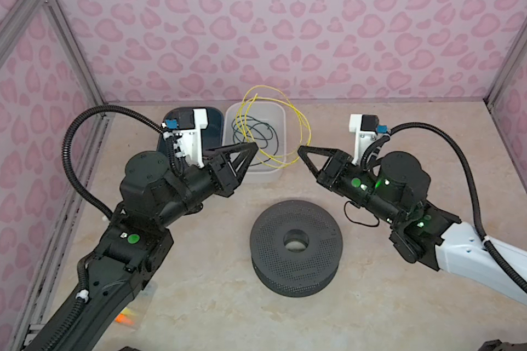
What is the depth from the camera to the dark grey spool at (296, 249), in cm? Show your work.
Edge pixels: (248, 249), (343, 249)
Physical span ≈ 20.1 cm
Span in the image = 343 − 248 = 95 px
Focal length ≈ 410 px
Distance = focal length × physical span / span in the image = 410 × 20.1 / 95 = 86.7 cm
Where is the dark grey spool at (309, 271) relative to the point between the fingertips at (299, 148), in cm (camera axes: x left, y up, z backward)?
-2.5, -25.3, -9.4
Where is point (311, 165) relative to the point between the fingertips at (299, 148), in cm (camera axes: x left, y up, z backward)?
-1.8, -2.9, 2.7
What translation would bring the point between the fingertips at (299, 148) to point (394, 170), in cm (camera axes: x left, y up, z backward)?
-12.5, -2.6, 15.7
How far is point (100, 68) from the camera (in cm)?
116.4
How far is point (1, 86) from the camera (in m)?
0.851
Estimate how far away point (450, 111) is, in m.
1.218
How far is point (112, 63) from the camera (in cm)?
116.0
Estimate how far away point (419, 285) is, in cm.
88.2
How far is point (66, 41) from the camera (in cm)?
105.6
